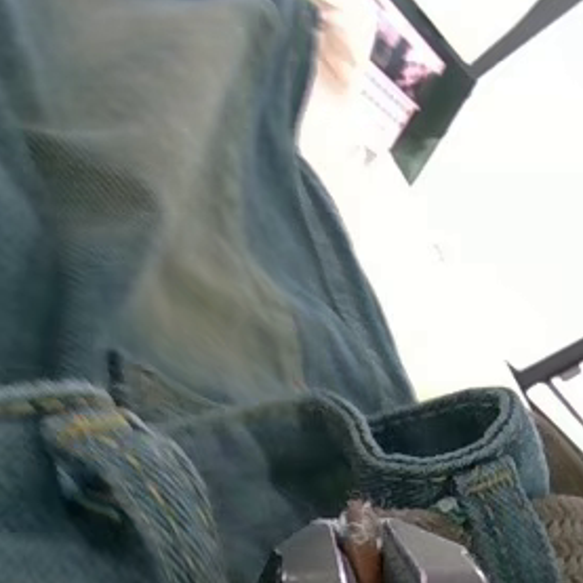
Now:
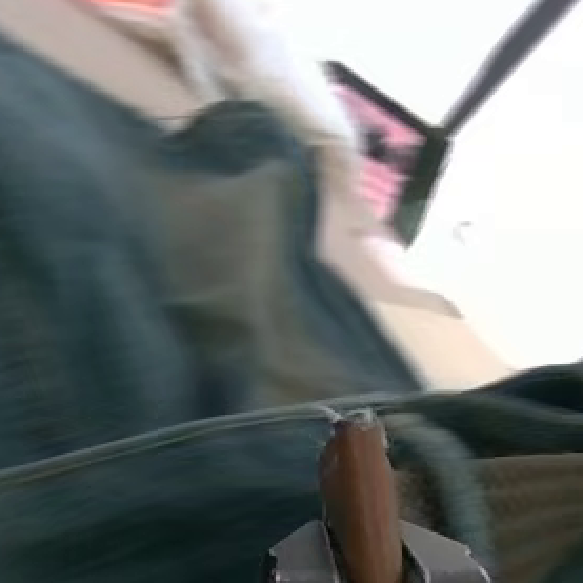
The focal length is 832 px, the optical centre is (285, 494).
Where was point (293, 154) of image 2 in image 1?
[287, 3]
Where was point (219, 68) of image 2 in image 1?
out of view
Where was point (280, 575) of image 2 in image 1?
on the gripper
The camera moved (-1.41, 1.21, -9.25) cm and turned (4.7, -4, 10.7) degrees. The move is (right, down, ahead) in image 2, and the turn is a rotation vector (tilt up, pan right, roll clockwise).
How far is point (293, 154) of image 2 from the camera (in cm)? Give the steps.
Same point in image 1: (287, 3)
Lens distortion: too large to triangulate
Depth by eye ≈ 41.6 cm
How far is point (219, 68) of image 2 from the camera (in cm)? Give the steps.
Same point in image 1: out of view, so can't triangulate
Depth by eye ≈ 55.6 cm
